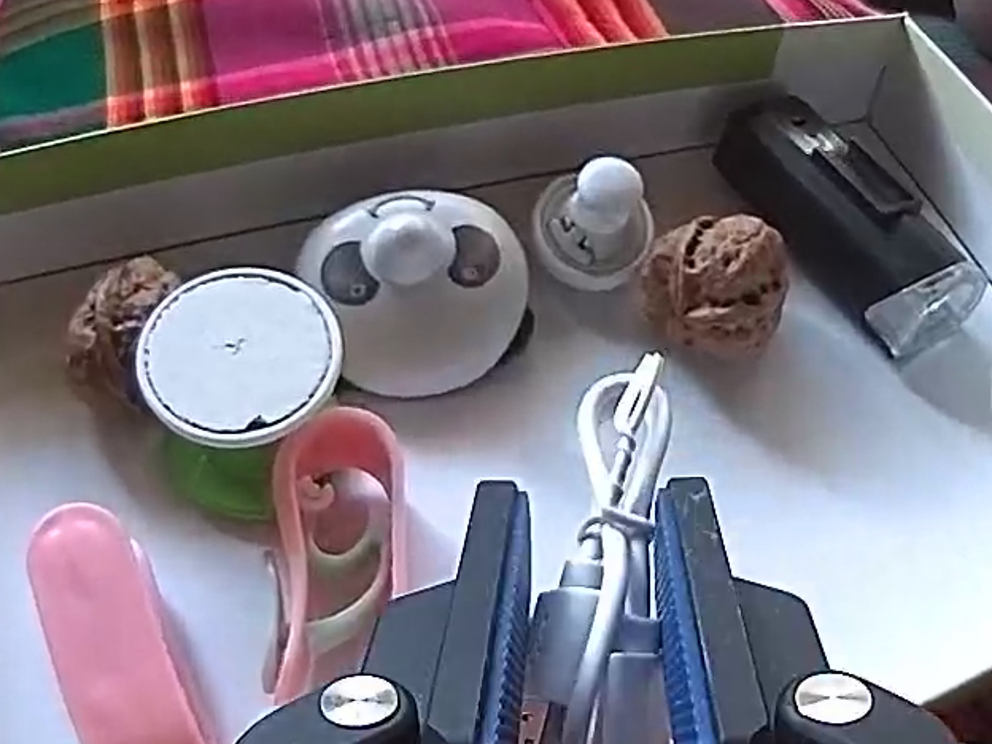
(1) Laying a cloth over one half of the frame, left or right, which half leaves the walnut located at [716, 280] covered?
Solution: right
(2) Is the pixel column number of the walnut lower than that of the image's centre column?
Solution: no
